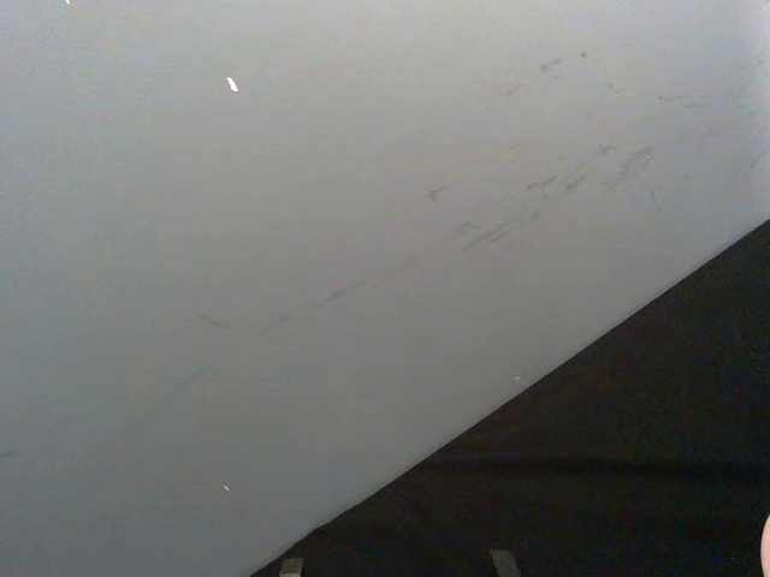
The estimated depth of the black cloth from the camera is 26.4cm.
